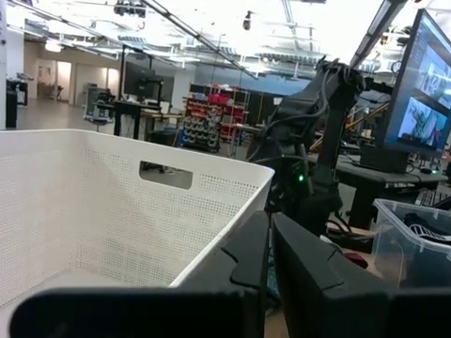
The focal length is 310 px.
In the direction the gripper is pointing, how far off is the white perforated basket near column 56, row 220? 25.9 cm.
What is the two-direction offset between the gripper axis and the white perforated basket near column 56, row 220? 25.8 cm left, then 14.2 cm down.
